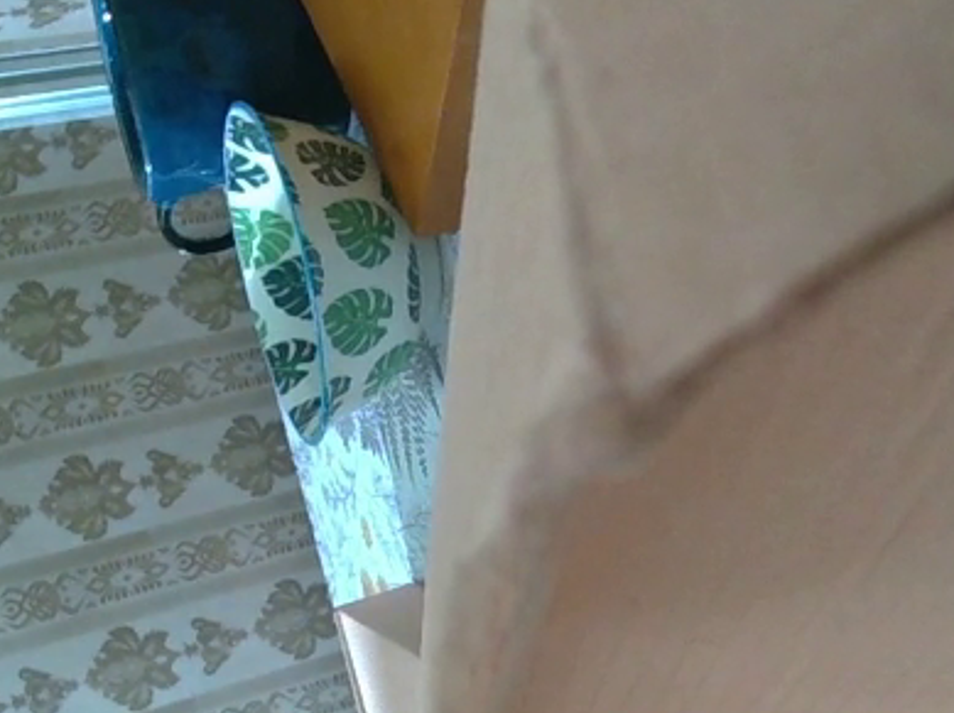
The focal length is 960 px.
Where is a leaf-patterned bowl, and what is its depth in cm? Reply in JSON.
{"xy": [342, 278], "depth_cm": 29.5}
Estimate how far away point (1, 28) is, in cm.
68.1
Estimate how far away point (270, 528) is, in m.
0.799
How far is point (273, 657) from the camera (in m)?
0.794
